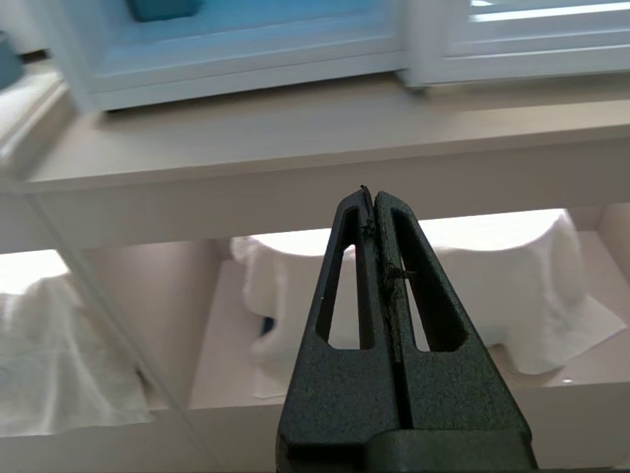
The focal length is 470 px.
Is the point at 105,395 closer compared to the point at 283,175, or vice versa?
the point at 283,175

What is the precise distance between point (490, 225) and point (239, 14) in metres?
0.45

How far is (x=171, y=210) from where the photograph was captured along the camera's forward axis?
0.49 metres

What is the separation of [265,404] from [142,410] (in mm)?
215

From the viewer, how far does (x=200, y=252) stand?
3.072 ft

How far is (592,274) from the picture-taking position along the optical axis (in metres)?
0.90

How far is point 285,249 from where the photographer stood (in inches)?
28.09

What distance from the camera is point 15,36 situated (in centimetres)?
68.7

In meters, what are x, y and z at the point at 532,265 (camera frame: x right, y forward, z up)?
(0.324, 0.688, -0.044)

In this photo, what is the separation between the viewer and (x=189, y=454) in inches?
37.55

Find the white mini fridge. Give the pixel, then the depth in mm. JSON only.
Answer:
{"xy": [245, 70], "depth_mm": 505}

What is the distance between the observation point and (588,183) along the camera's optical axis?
0.46 metres

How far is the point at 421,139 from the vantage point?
43.7cm

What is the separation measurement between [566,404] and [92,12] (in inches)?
35.94

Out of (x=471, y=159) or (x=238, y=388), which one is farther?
(x=238, y=388)

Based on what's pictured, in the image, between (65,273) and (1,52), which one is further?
(65,273)

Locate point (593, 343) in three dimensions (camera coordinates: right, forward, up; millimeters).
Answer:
(485, 800, -185)

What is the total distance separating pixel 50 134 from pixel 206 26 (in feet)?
0.70
